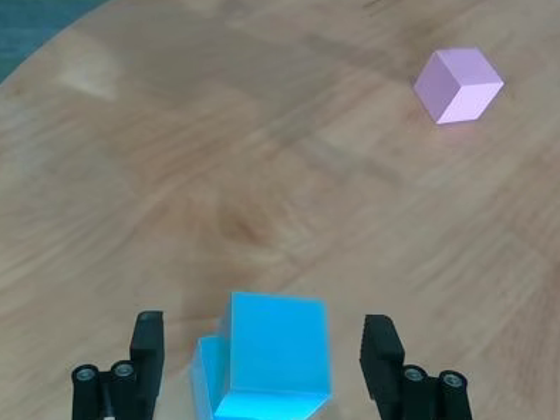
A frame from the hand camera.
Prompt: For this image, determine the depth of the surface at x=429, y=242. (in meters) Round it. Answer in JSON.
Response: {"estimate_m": 0.28}

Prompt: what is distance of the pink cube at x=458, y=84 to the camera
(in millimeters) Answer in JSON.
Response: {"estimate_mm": 313}

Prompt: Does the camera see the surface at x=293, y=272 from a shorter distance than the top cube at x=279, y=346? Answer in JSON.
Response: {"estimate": false}

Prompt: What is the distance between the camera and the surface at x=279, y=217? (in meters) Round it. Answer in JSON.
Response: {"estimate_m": 0.27}

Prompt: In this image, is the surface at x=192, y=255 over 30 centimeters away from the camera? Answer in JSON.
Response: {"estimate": false}

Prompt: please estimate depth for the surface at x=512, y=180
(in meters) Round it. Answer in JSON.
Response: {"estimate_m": 0.32}

